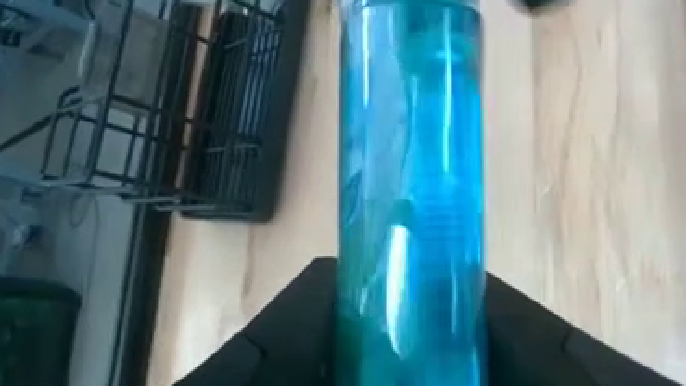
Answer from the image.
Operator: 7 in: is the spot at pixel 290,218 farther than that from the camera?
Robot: Yep
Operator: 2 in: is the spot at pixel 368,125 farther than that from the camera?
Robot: Yep
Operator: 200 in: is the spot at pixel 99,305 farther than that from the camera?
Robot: Nope
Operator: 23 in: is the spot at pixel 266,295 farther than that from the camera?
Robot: Nope
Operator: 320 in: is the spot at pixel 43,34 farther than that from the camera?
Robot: Nope
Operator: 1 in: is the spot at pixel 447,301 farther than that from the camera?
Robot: Yep
